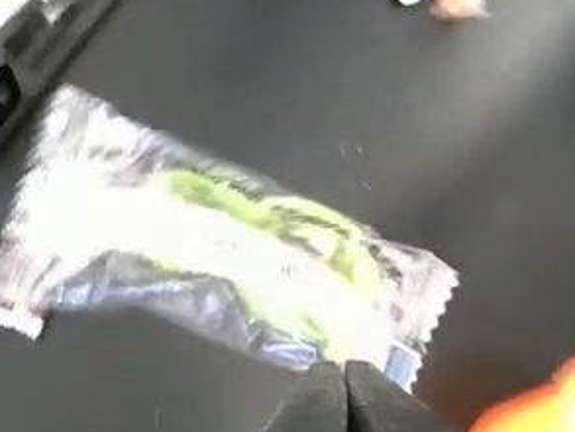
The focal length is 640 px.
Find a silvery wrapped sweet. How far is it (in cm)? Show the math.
Position in the image: (220, 258)
Opposite edges: (14, 197), (415, 372)
Span in pixels = sqrt((415 - 14)^2 + (372 - 197)^2) = 438 px
Physical span ≈ 23.7 cm
Distance from the camera = focal length * physical span / span in pixels = 640 * 23.7 / 438 = 34.6 cm
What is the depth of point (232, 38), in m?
0.381
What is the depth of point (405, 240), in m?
0.373
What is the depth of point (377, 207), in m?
0.375
